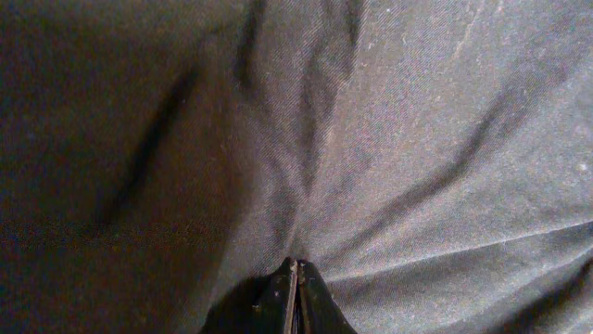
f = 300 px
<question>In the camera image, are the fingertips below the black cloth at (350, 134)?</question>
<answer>Yes.</answer>
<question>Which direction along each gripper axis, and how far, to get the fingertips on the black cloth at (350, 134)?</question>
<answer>Right: 19 millimeters, then up: 37 millimeters, then forward: 27 millimeters.</answer>
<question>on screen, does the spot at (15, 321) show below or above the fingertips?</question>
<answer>Below.</answer>
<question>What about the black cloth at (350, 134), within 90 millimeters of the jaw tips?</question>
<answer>Yes.</answer>
